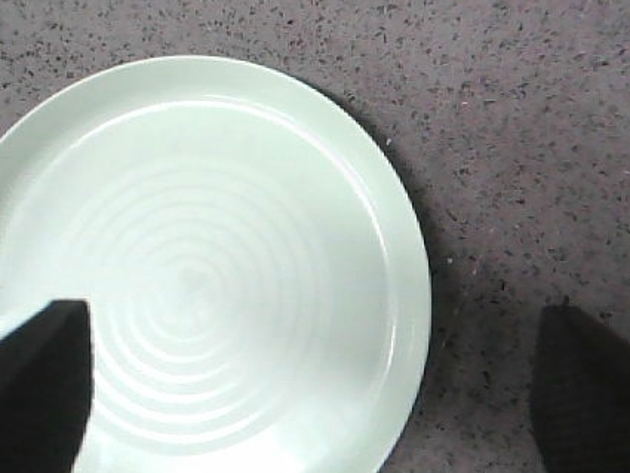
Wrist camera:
Check which of the spot at pixel (54, 426) and the tabletop at (587, 18) is farther from the camera.
=> the tabletop at (587, 18)
What is the depth value of the spot at pixel (408, 146)?
=> 29.3 centimetres
Please tell me the depth of the spot at pixel (18, 51) as seen from the camera.
=> 30.4 centimetres
quick check: the spot at pixel (602, 411) or the spot at pixel (54, 9) closer to cam?
=> the spot at pixel (602, 411)
Estimate the camera's range to the plate at (202, 242).
=> 29.1 centimetres
the depth at the spot at pixel (94, 68)?
=> 30.1 centimetres
Tell me how far into the scene the spot at pixel (89, 264) sits, measured from the camera.
=> 29.4 centimetres
